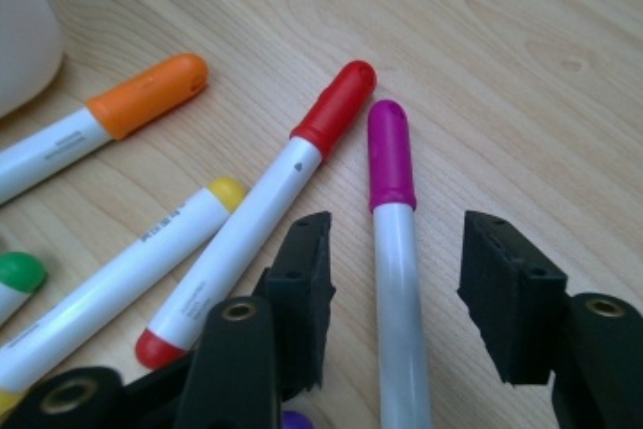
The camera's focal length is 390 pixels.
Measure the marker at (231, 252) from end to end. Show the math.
Actual span ≈ 13.4 cm
Endpoints: (148, 365), (369, 66)
Span in pixels = √((369 − 148)² + (365 − 66)²) = 372 px
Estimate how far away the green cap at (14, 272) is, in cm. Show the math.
Actual span ≈ 1.0 cm
Endpoints: (9, 284), (24, 254)
Span in pixels = √((24 − 9)² + (284 − 254)²) = 34 px
Depth = focal length × actual span / span in pixels = 390 × 1.0 / 34 = 11.5 cm
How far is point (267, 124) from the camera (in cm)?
16.4
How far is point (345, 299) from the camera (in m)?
0.137
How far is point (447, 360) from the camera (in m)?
0.130
